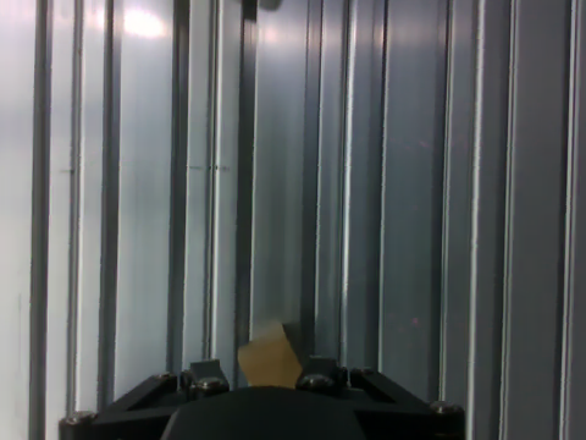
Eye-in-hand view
<question>What's the depth to the spot at (375, 71)? In inches, please. Digits only.</question>
<answer>13.2</answer>
<question>Would the spot at (425, 329) be more than 30 inches from the camera in this shot?</question>
<answer>No.</answer>
<question>Depth estimate for the cube near (269, 358), please. In inches, please. Digits only.</question>
<answer>12.2</answer>
<question>Camera distance of the spot at (575, 319)? In inches, please. Digits only.</question>
<answer>13.7</answer>
<question>Measure the cube near (269, 358) to the spot at (390, 372), straight line. In inches, please. Digits only.</question>
<answer>3.1</answer>
<question>Please determine how far apart the spot at (375, 71) and the spot at (97, 117) are. In inches, please. Digits only.</question>
<answer>6.6</answer>
